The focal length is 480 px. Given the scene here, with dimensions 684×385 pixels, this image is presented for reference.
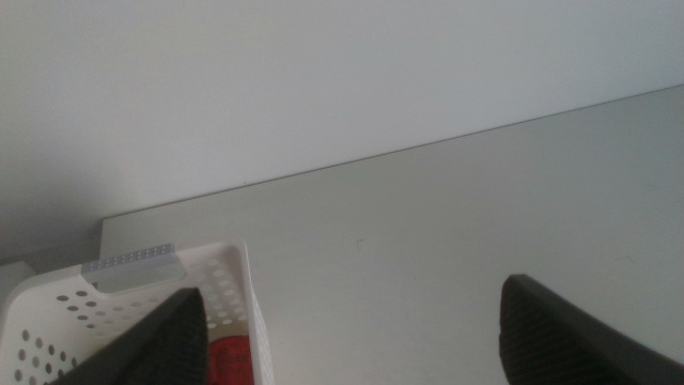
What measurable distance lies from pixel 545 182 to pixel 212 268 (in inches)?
15.37

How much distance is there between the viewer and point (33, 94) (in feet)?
1.474

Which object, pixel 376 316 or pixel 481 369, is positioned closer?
pixel 481 369

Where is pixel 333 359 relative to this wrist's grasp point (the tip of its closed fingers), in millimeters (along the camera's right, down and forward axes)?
(-16, 130, 346)

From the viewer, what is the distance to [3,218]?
0.569 metres

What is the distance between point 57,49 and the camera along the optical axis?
0.421m

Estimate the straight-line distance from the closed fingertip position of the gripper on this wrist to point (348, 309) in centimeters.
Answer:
38.8

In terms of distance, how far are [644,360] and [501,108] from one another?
56.0cm

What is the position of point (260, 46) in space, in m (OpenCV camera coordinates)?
(-0.082, -0.141, 0.460)

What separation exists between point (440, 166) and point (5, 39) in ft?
1.506

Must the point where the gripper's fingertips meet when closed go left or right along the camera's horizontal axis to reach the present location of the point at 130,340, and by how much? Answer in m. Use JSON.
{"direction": "left", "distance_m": 0.043}

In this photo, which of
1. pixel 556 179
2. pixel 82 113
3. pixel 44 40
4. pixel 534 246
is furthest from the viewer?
pixel 556 179

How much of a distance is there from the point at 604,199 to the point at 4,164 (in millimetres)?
648

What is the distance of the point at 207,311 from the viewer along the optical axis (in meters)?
0.447

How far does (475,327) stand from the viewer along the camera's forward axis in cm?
47.0

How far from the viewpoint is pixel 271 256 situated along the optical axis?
54.9 cm

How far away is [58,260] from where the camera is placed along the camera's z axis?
25.36 inches

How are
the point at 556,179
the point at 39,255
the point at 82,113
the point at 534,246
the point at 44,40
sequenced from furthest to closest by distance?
the point at 39,255 → the point at 556,179 → the point at 534,246 → the point at 82,113 → the point at 44,40

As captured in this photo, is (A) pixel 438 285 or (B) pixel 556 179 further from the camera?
(B) pixel 556 179

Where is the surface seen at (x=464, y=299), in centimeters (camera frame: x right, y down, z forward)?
(11.8, 10.6, 48.9)

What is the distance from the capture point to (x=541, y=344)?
97 mm

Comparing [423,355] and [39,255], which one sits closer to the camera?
[423,355]

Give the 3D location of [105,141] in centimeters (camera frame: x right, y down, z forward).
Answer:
(-25.5, -5.6, 51.2)

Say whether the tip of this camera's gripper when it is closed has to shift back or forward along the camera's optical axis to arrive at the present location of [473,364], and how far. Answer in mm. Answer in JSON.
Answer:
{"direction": "forward", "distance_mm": 329}

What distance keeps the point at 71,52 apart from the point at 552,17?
0.466 metres

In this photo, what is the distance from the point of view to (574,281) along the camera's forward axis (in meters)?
0.488

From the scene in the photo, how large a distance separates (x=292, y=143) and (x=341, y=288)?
7.09 inches
